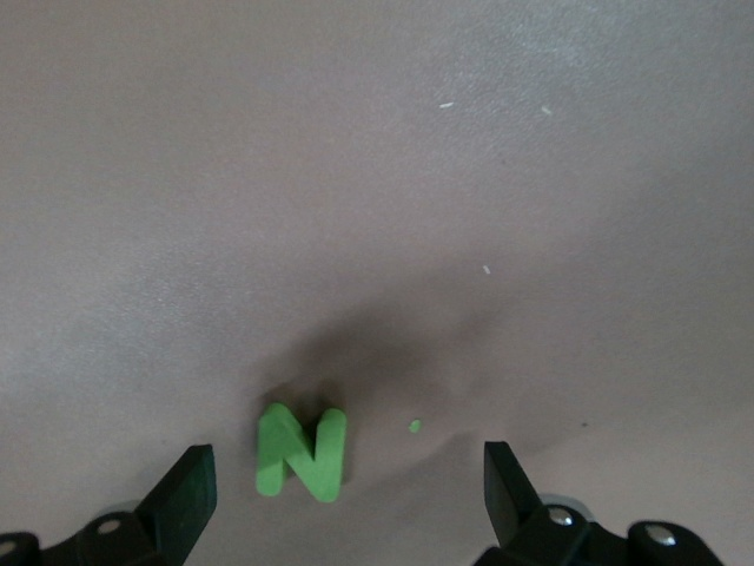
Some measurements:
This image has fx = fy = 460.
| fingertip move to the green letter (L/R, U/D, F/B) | 2.2 centimeters to the left; 0.7 centimeters up; 0.7 centimeters back. |
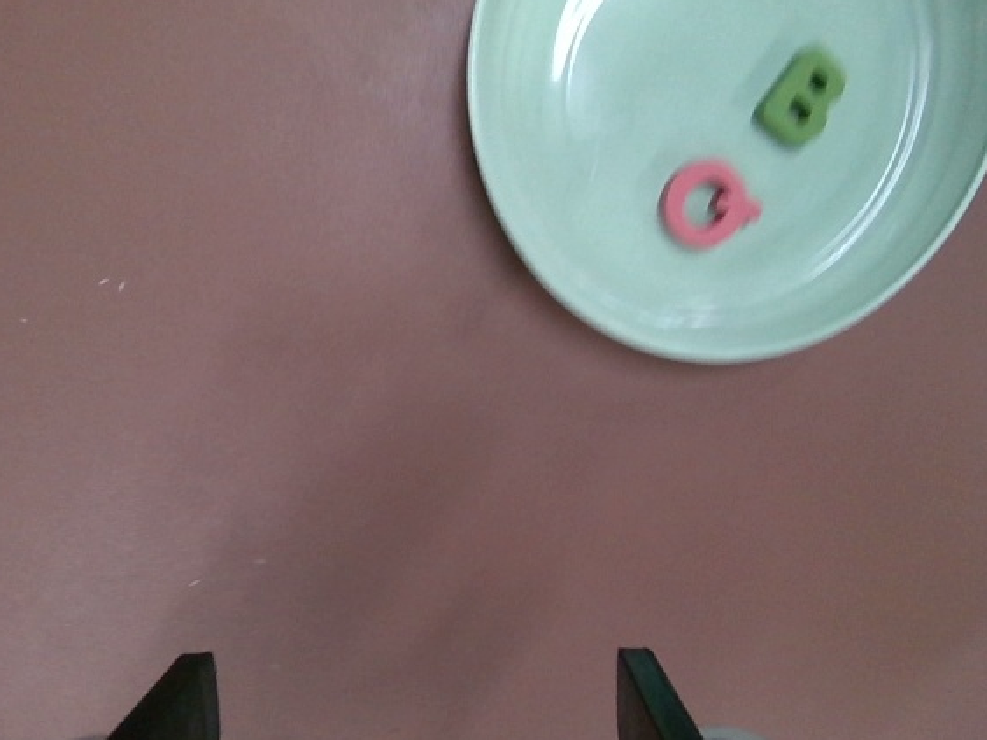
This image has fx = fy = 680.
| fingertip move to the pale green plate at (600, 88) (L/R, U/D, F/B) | 6.4 centimeters to the right; 17.1 centimeters up; 11.1 centimeters forward. |
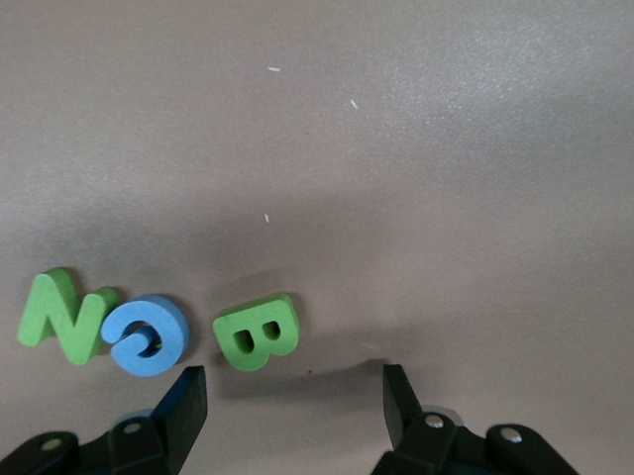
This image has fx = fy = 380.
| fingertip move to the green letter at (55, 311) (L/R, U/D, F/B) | 9.1 centimeters to the left; 3.3 centimeters up; 1.2 centimeters back. |
